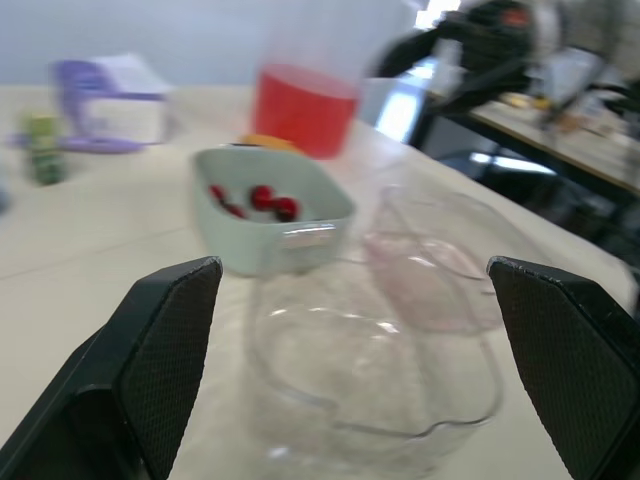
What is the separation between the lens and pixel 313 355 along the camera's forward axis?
0.306 m

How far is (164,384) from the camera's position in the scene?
6.7 cm

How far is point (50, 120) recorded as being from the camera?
1.193ft

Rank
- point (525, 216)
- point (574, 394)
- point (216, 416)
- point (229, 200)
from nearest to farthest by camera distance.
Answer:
point (574, 394)
point (216, 416)
point (229, 200)
point (525, 216)

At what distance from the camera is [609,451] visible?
61 millimetres

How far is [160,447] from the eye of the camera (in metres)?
0.065

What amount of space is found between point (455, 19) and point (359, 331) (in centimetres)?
27.8

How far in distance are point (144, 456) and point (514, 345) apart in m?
0.078

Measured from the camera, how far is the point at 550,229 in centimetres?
65.9

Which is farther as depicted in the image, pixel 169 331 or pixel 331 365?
pixel 331 365

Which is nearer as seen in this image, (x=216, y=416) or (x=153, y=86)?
(x=216, y=416)

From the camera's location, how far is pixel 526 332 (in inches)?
3.34

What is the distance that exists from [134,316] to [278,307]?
0.274 meters

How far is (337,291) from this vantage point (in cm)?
37.5

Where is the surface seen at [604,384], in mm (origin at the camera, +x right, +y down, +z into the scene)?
(45, 23, 62)

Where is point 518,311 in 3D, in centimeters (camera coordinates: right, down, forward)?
(4.5, 1.6, 8.9)

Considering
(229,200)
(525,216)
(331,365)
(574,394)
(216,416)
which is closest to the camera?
(574,394)

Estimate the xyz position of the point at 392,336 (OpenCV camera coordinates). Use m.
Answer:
(0.064, 0.084, 0.350)

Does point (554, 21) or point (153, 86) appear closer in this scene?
point (554, 21)

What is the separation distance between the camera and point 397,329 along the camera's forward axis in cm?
35.9

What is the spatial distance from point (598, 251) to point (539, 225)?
9.9cm

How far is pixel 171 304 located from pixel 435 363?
1.013ft

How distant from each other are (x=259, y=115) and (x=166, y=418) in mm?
585
